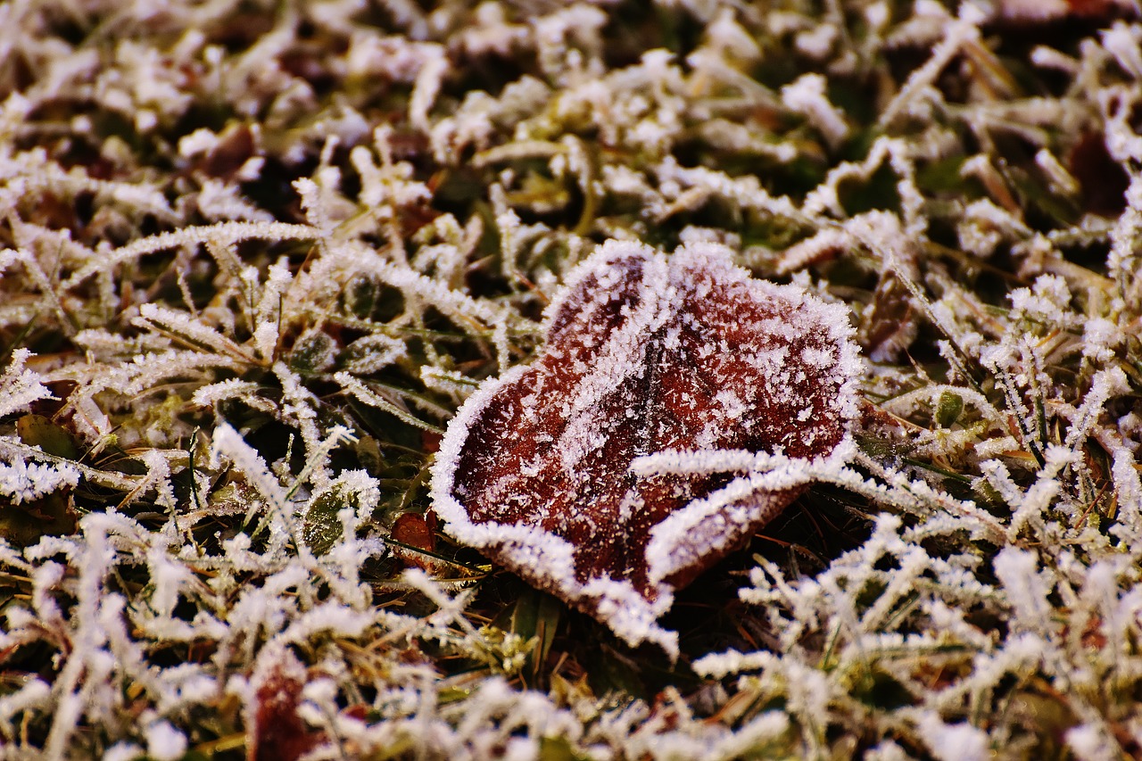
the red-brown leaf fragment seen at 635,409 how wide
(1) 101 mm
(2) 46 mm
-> (2)
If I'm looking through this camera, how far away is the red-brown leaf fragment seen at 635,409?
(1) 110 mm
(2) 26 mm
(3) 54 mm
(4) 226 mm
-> (1)
